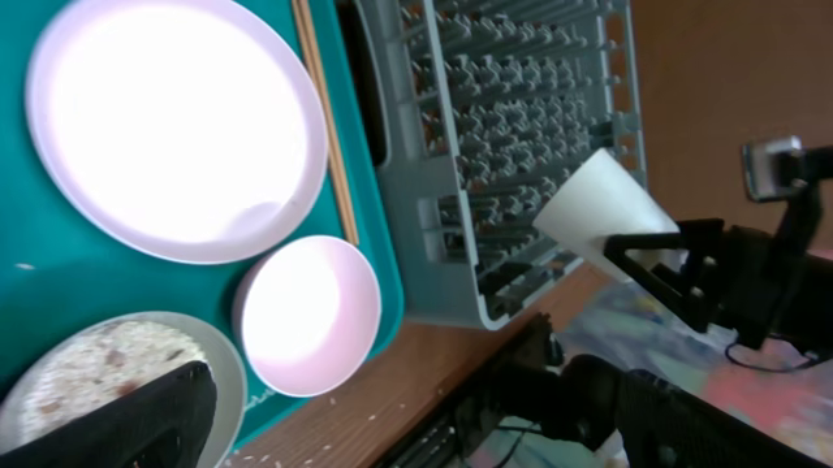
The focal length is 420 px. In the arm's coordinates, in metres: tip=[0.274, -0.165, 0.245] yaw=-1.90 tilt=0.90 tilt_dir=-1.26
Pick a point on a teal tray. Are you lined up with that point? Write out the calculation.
Teal tray: at (94, 281)
Going straight down, the gripper lands at: (140, 292)
Error right in the image ≈ -0.024 m
Error up in the image ≈ 0.009 m
Image right, in the arm's axes = (cos(yaw), sin(yaw)) = (cos(-1.90), sin(-1.90)) = (-0.323, -0.946)
Image up, in the arm's axes = (-sin(yaw), cos(yaw)) = (0.946, -0.323)
Move = error right * image right + error up * image up = -0.024 * (-0.323, -0.946) + 0.009 * (0.946, -0.323) = (0.016, 0.020) m
Target = tip + move = (0.274, -0.165) + (0.016, 0.020) = (0.290, -0.145) m
Distance to move = sqrt(0.016^2 + 0.020^2) = 0.026 m
Lined up (within 0.02 m)? 0.026 >= 0.02, so no
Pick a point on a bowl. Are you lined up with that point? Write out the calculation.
Bowl: at (307, 303)
Going straight down, the gripper lands at: (140, 292)
Error right in the image ≈ 0.121 m
Error up in the image ≈ -0.016 m
Image right, in the arm's axes = (cos(yaw), sin(yaw)) = (cos(-1.90), sin(-1.90)) = (-0.323, -0.946)
Image up, in the arm's axes = (-sin(yaw), cos(yaw)) = (0.946, -0.323)
Move = error right * image right + error up * image up = 0.121 * (-0.323, -0.946) + (-0.016) * (0.946, -0.323) = (-0.054, -0.109) m
Target = tip + move = (0.274, -0.165) + (-0.054, -0.109) = (0.220, -0.274) m
Distance to move = sqrt((-0.054)^2 + (-0.109)^2) = 0.122 m
Lined up (within 0.02 m)? 0.122 >= 0.02, so no
